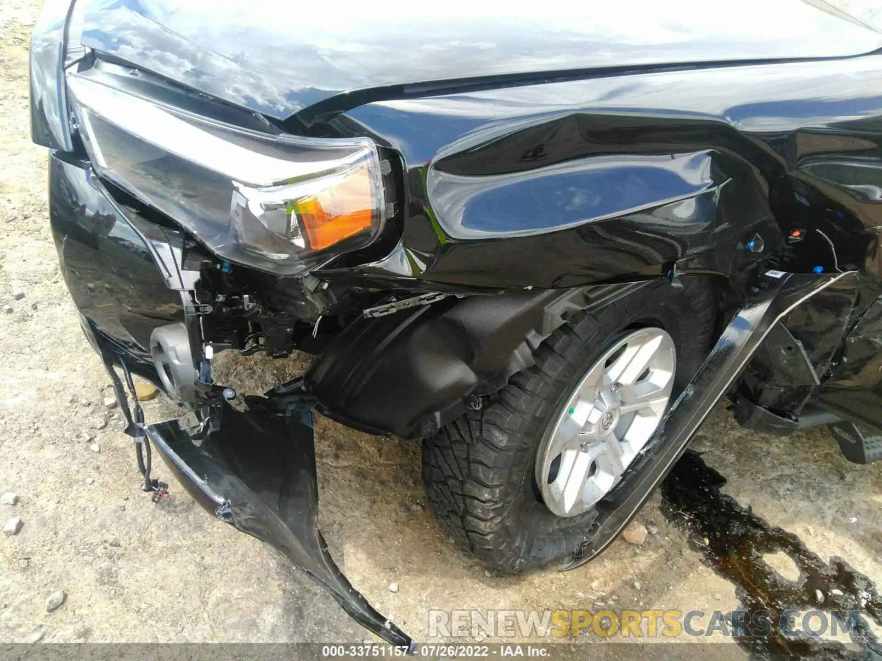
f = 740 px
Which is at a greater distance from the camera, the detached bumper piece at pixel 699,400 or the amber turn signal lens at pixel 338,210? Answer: detached bumper piece
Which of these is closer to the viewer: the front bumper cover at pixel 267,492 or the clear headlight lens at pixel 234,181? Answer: clear headlight lens
